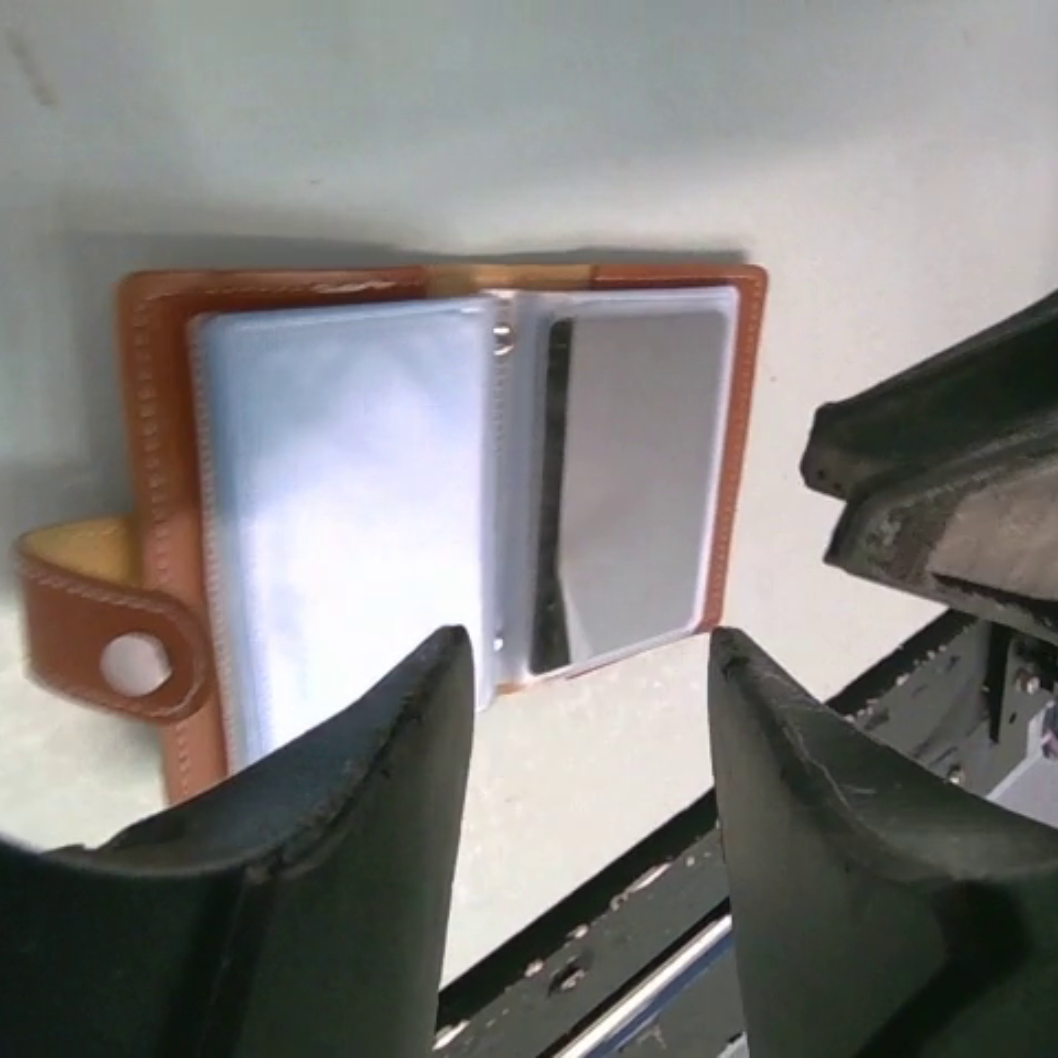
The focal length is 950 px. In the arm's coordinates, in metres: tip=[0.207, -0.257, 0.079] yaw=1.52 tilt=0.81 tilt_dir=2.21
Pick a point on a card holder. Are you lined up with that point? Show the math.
Card holder: at (433, 439)
Where the gripper would land if it went straight down: (387, 523)
Error right in the image ≈ 0.012 m
Error up in the image ≈ 0.016 m
Image right, in the arm's axes = (cos(yaw), sin(yaw)) = (cos(1.52), sin(1.52)) = (0.051, 0.999)
Image up, in the arm's axes = (-sin(yaw), cos(yaw)) = (-0.999, 0.051)
Move = error right × image right + error up × image up = 0.012 × (0.051, 0.999) + 0.016 × (-0.999, 0.051) = (-0.015, 0.013) m
New position = tip + move = (0.207, -0.257) + (-0.015, 0.013) = (0.192, -0.244) m
Length of the move = √((-0.015)² + 0.013²) = 0.01985 m
Lined up (within 0.02 m)? 0.01985 < 0.02, so yes
